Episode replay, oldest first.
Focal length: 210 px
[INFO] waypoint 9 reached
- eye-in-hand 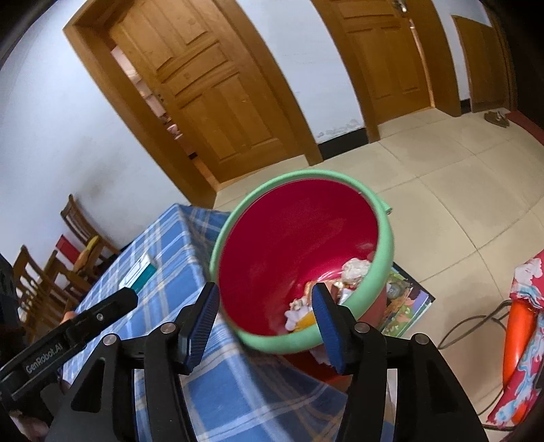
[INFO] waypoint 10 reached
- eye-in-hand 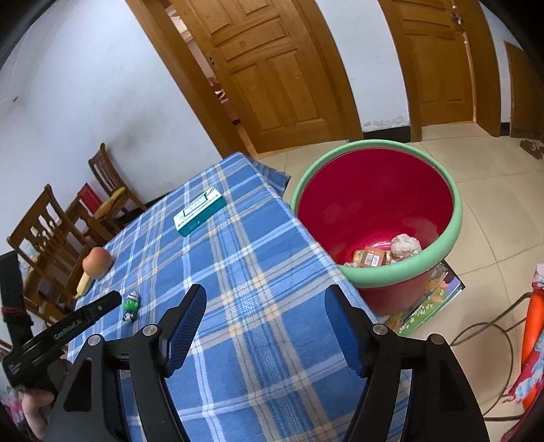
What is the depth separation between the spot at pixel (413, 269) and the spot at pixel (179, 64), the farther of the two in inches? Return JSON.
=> {"value_in": 29.3}
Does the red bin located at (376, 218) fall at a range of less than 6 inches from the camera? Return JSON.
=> {"value": false}
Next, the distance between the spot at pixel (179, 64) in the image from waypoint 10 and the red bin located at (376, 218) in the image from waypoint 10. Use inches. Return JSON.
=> {"value_in": 53.8}
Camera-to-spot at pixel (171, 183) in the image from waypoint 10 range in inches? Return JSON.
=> {"value_in": 65.9}
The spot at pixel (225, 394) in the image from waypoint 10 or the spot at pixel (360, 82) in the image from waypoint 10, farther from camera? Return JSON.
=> {"value": "spot at pixel (360, 82) in the image from waypoint 10"}
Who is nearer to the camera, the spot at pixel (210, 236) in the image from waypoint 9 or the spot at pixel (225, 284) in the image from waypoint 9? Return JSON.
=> {"value": "spot at pixel (225, 284) in the image from waypoint 9"}
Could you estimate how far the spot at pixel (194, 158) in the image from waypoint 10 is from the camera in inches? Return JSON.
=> {"value_in": 57.7}
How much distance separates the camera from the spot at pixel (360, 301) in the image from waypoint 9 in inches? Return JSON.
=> {"value_in": 5.9}
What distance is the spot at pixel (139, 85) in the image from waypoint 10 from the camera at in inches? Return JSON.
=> {"value_in": 38.9}
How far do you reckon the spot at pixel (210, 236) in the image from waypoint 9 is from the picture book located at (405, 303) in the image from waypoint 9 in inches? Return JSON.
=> {"value_in": 18.0}
